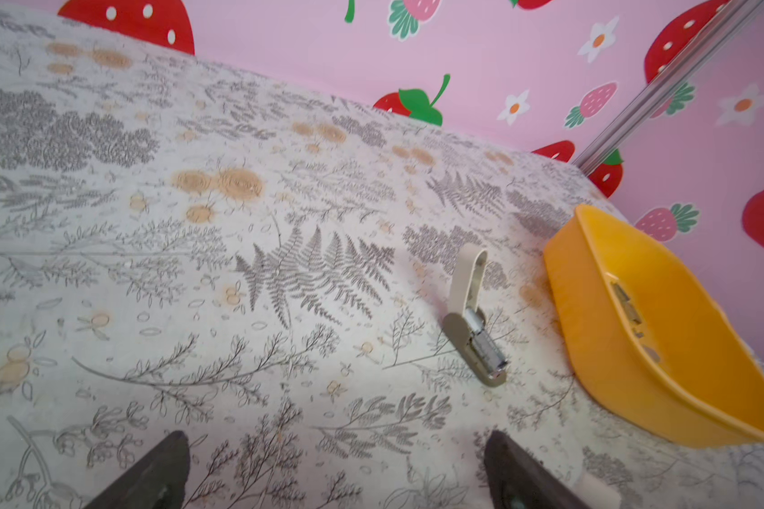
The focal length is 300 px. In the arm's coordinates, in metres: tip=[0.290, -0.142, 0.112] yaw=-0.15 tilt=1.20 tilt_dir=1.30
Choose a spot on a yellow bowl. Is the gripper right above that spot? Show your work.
Yellow bowl: at (692, 406)
Spot straight below the gripper: (280, 496)
Offset right in the picture ≈ 0.291 m
Offset up in the picture ≈ 0.053 m
Picture right, in the arm's axes = (cos(yaw), sin(yaw)) = (cos(-0.15), sin(-0.15)) = (0.989, -0.149)
Picture up, in the arm's axes = (-sin(yaw), cos(yaw)) = (0.149, 0.989)
Move = offset right × picture right + offset up × picture up = 0.291 × (0.989, -0.149) + 0.053 × (0.149, 0.989) = (0.296, 0.009) m
Goal = tip + move = (0.290, -0.142) + (0.296, 0.009) = (0.586, -0.133) m
Distance to move = √(0.296² + 0.009²) = 0.296 m
Lined up (within 0.02 m)? 0.296 ≥ 0.02, so no
